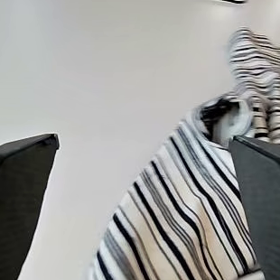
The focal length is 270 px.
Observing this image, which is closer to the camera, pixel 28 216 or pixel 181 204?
pixel 28 216

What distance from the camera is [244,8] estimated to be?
0.491 meters

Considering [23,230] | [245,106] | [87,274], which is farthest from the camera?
[245,106]

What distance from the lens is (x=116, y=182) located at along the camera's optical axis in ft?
0.631

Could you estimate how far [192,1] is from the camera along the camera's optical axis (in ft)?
1.591

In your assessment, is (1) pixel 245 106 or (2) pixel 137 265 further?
(1) pixel 245 106

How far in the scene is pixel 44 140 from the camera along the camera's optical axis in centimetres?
9.2

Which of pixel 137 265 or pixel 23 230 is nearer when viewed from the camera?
pixel 23 230

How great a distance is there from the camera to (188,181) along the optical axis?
189 mm

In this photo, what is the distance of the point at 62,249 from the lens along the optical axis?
15.9 centimetres

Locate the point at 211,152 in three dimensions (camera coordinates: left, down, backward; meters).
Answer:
(-0.053, 0.009, -0.202)

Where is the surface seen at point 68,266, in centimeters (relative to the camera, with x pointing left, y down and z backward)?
(3.8, 6.9, -15.3)

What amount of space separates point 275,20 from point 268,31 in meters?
0.066

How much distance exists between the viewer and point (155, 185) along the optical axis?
0.617ft

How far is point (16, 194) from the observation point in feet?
0.246

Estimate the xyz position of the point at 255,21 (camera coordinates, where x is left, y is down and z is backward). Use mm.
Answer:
(-197, -202, -450)

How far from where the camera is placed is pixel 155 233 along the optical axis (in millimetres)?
165

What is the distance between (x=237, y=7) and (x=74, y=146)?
438 millimetres

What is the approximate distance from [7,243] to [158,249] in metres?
0.104

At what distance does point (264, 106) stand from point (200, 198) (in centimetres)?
12.6

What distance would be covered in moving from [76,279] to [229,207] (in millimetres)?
100

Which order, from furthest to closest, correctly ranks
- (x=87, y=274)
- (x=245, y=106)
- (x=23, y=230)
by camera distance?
(x=245, y=106) → (x=87, y=274) → (x=23, y=230)

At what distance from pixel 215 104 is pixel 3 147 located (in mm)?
193
